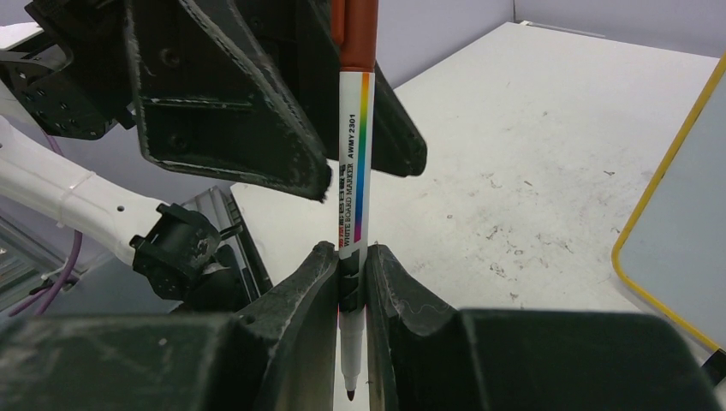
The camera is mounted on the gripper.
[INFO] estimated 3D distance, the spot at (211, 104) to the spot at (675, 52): 723 millimetres
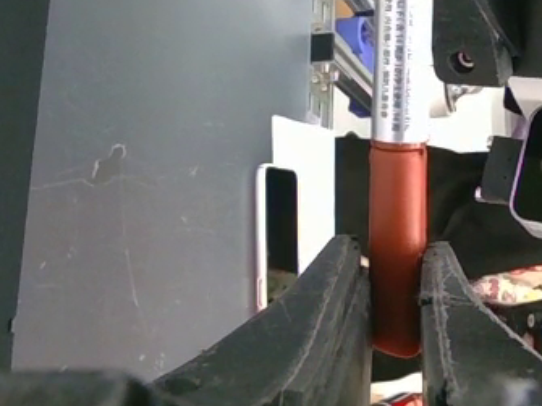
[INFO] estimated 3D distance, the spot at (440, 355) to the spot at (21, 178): 327 millimetres
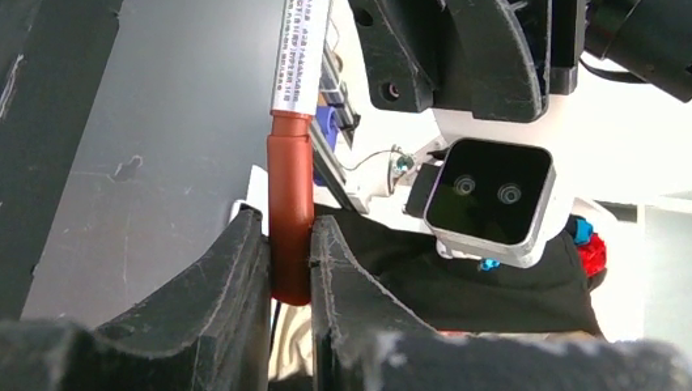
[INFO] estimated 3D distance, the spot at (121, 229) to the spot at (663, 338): 2480 millimetres
